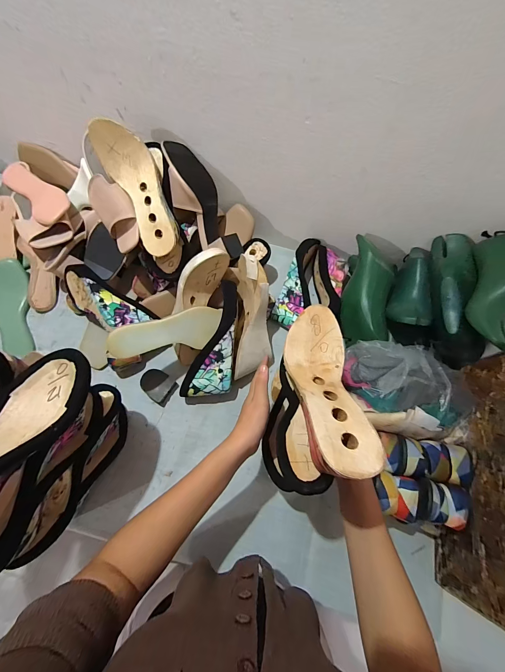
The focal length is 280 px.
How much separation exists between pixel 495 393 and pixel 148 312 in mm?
627

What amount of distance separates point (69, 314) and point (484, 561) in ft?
2.77

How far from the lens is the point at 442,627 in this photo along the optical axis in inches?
17.33

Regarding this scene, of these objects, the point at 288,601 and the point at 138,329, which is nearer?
the point at 288,601

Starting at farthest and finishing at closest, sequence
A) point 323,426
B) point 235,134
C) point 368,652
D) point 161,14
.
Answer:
point 235,134
point 161,14
point 368,652
point 323,426

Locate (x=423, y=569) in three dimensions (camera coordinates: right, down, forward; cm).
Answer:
(29.1, 39.8, 47.7)

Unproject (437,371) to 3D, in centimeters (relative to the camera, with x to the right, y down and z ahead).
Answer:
(32.0, 6.1, 48.4)

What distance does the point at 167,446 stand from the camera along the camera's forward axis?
1.728 ft

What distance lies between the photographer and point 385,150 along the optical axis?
18.56 inches

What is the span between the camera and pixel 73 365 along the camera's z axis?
34.3 centimetres

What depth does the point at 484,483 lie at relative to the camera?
0.43 m

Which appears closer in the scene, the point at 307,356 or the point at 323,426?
the point at 323,426

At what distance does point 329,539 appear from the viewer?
48.3cm

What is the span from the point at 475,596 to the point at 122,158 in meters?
0.86

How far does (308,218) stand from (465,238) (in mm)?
309

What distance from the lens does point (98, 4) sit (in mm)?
388

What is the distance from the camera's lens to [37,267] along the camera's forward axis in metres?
0.61

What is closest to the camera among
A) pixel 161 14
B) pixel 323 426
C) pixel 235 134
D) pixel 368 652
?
pixel 323 426

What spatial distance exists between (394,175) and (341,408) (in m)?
0.47

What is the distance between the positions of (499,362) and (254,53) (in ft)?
1.98

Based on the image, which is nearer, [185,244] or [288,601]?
[288,601]

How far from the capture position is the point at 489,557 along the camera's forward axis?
1.283ft

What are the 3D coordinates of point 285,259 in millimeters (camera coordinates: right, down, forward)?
(82, -190, 698)
